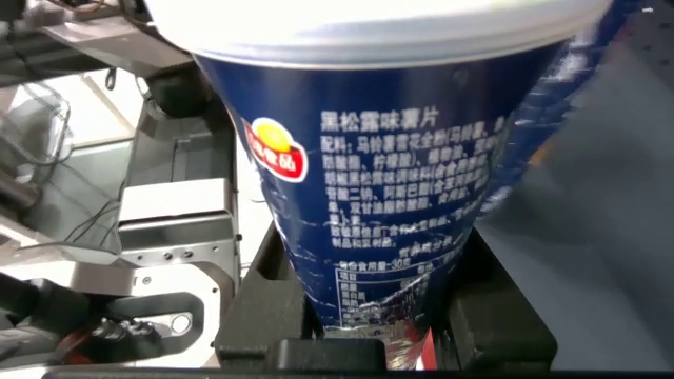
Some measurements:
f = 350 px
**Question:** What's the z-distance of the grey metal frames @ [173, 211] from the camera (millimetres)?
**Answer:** around 435 mm

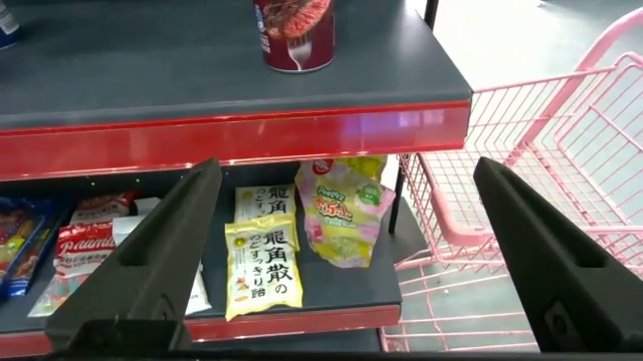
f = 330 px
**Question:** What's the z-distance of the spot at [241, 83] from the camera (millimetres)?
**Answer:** around 292 mm

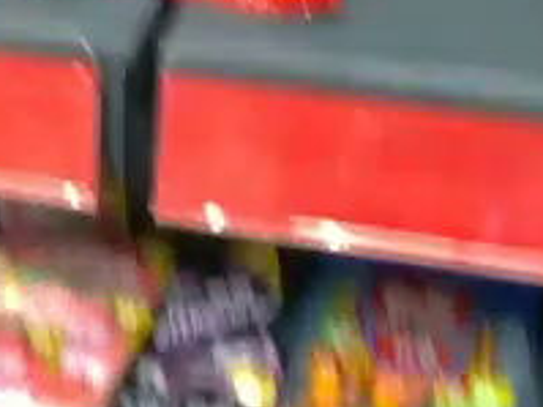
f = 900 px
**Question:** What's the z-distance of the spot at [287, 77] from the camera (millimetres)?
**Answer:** around 236 mm

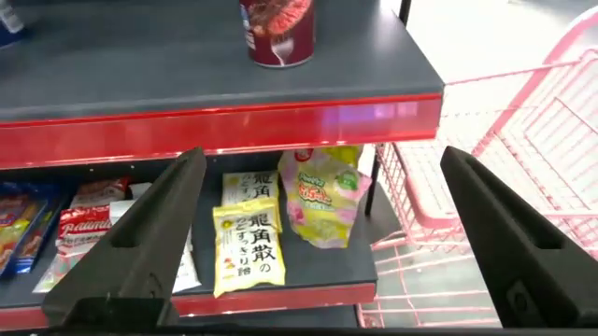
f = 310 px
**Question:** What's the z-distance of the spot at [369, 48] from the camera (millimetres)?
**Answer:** around 325 mm

